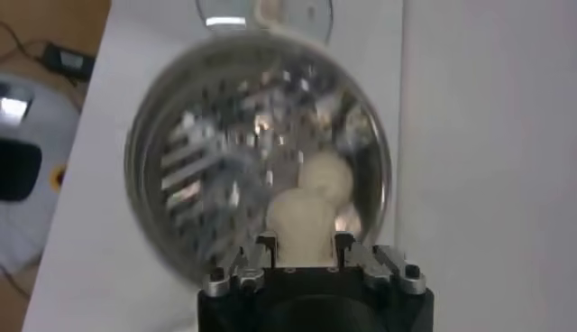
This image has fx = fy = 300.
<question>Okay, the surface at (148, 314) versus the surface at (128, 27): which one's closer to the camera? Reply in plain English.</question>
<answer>For the surface at (148, 314) versus the surface at (128, 27), closer to the camera is the surface at (148, 314).</answer>
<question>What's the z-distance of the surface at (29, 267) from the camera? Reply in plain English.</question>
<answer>From the lens, the surface at (29, 267) is about 880 mm away.</answer>
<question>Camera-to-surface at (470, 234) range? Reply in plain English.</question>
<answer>The surface at (470, 234) sits 543 mm from the camera.</answer>
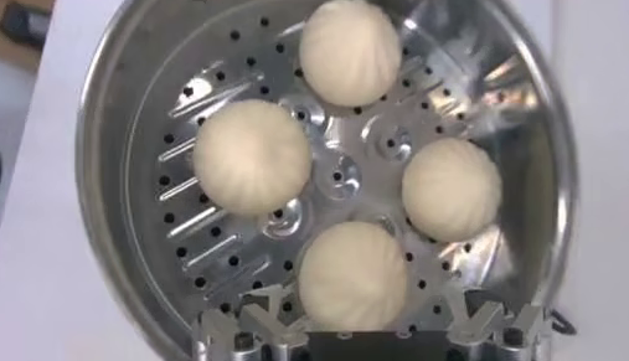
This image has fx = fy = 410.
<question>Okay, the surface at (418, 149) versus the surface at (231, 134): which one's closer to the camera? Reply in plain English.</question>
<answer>For the surface at (418, 149) versus the surface at (231, 134), closer to the camera is the surface at (231, 134).</answer>
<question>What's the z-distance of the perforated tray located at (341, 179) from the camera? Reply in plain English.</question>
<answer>From the lens, the perforated tray located at (341, 179) is about 290 mm away.</answer>
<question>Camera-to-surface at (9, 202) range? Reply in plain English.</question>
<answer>The surface at (9, 202) sits 393 mm from the camera.</answer>
